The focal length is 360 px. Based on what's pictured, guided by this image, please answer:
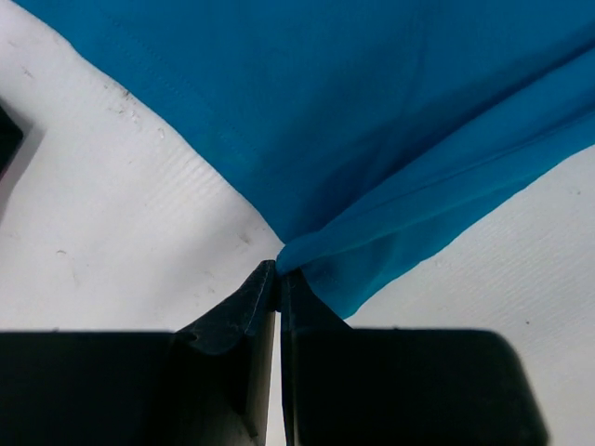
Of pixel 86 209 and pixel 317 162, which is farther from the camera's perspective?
pixel 86 209

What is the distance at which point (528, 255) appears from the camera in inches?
6.85

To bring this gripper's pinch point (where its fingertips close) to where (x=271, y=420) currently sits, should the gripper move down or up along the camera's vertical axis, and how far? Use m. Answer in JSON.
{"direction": "down", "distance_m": 0.108}

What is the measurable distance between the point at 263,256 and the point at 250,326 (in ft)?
0.34

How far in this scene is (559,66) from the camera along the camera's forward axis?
0.461ft

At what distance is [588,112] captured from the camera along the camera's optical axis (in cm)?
14.4

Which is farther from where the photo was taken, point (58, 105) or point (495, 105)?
point (58, 105)

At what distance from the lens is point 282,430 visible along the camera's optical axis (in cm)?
23.7

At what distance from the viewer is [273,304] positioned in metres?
0.13

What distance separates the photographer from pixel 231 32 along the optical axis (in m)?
0.14

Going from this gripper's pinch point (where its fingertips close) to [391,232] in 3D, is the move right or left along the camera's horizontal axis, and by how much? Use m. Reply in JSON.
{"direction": "right", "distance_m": 0.049}

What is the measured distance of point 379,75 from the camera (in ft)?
0.48

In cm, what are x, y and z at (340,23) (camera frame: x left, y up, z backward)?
(-1.8, 8.0, -14.1)

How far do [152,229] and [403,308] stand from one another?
138 millimetres

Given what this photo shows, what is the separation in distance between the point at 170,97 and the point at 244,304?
0.351ft

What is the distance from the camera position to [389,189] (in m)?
0.16

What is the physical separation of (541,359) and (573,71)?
5.80 inches

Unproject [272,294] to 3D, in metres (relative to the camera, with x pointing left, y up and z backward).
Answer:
(0.007, -0.023, -0.127)

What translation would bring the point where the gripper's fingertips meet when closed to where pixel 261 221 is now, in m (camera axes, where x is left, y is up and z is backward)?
(0.010, 0.021, -0.030)

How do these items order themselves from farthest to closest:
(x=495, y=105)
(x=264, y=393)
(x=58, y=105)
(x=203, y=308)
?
1. (x=203, y=308)
2. (x=58, y=105)
3. (x=495, y=105)
4. (x=264, y=393)

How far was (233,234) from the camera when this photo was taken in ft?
0.60

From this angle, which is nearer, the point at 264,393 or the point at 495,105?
the point at 264,393

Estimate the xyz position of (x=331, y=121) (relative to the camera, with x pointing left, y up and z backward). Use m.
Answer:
(-0.016, 0.046, -0.156)

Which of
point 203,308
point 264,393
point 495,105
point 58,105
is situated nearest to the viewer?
point 264,393

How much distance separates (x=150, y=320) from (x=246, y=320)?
0.15 metres

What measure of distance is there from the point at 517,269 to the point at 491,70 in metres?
0.10

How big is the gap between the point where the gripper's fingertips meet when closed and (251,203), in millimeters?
41
